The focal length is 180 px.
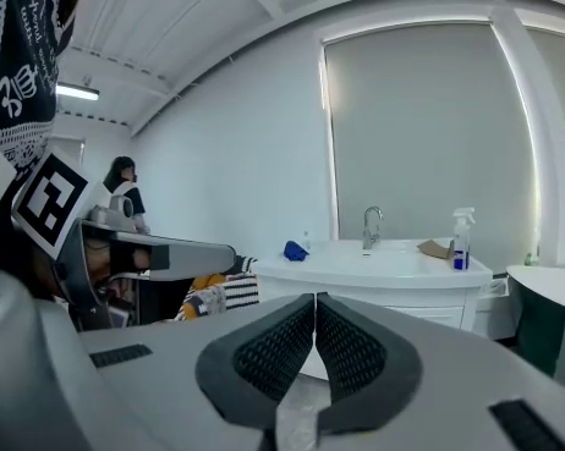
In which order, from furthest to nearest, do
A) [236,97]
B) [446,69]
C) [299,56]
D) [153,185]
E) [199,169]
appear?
[153,185] > [199,169] > [236,97] > [299,56] > [446,69]

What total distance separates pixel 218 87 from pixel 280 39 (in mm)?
899

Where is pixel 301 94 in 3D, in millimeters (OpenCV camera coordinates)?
(120, -1043, 1238)

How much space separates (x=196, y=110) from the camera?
6.646 ft

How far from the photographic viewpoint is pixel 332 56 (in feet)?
3.924

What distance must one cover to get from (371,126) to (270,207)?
1013 millimetres

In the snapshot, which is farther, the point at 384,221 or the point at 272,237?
the point at 272,237

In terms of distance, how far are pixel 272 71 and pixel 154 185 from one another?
8.425ft

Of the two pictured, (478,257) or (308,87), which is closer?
(478,257)

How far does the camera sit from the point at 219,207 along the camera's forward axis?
6.061ft

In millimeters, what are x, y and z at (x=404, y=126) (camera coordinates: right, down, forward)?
(849, -699, 994)

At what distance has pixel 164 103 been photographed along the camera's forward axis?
2.321 metres

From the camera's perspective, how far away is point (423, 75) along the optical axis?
2.726ft

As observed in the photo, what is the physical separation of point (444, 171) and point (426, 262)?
2.330 ft

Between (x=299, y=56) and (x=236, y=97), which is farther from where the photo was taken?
(x=236, y=97)

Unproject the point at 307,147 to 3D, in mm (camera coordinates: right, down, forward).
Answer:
(174, -576, 1256)

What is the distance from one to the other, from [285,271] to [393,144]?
1.116 meters

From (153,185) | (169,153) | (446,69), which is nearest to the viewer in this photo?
(446,69)

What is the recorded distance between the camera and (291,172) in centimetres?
134.9

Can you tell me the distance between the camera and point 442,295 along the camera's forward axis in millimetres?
508

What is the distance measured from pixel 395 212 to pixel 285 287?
89.4cm

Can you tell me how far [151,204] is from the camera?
9.522ft

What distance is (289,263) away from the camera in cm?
98.1
